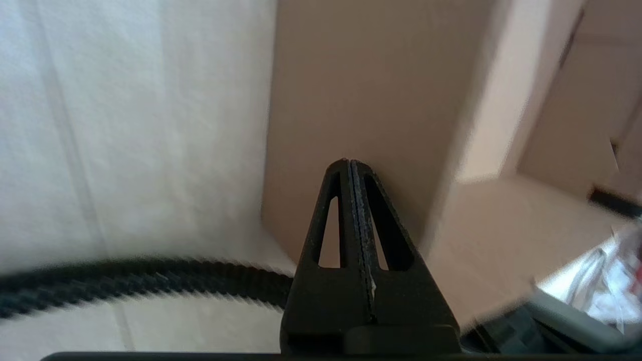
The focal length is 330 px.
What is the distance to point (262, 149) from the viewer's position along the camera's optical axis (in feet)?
0.649

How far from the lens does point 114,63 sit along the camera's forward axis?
13.9 cm

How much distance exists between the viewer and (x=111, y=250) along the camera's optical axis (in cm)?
16.8

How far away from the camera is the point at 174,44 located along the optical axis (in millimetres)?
150

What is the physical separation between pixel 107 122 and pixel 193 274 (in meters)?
0.094

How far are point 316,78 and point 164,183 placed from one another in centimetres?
9.6

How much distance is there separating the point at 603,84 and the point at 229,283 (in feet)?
1.146

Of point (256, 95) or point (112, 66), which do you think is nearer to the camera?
point (112, 66)

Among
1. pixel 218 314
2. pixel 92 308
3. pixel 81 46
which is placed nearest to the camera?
pixel 81 46

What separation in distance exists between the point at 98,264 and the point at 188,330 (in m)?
0.080

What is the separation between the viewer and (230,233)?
0.208m

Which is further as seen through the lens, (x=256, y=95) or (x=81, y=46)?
(x=256, y=95)

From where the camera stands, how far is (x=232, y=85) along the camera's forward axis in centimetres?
17.3

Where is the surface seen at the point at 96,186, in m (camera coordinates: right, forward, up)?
(-0.106, 0.153, -0.001)

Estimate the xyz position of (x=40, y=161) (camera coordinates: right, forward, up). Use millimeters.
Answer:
(-119, 137, 10)

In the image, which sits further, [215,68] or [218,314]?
[218,314]

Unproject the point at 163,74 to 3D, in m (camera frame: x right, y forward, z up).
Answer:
(-0.074, 0.152, 0.052)

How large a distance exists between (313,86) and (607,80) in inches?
11.24

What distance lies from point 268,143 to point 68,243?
112mm

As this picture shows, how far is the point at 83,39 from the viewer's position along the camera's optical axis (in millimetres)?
130

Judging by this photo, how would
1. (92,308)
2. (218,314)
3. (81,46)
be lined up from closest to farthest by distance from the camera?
(81,46) < (92,308) < (218,314)

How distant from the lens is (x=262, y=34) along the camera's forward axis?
0.171 m

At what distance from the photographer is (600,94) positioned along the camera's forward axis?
0.284 meters
